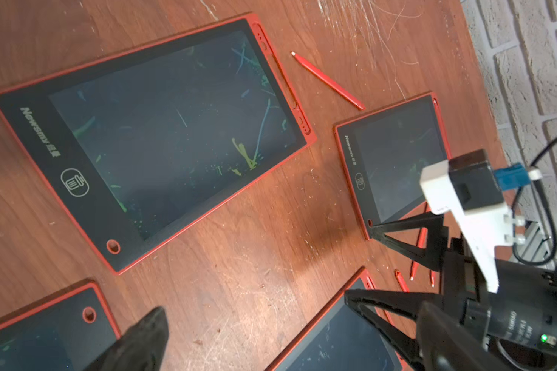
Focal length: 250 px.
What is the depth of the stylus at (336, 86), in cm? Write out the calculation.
Physical size ≈ 11.5 cm
Edge pixels: (291, 52), (365, 109)
Size in pixels = sqrt((365 - 291)^2 + (109 - 52)^2) = 93 px
Distance = focal length * physical size / size in pixels = 250 * 11.5 / 93 = 30.9 cm
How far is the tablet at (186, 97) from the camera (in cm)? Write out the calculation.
Physical size ≈ 22.1 cm
Edge pixels: (51, 188), (270, 42)
Size in pixels = sqrt((270 - 51)^2 + (188 - 42)^2) = 263 px
Distance = focal length * physical size / size in pixels = 250 * 22.1 / 263 = 21.0 cm
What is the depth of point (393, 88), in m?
0.363
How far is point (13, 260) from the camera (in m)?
0.170
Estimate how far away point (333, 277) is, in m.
0.290
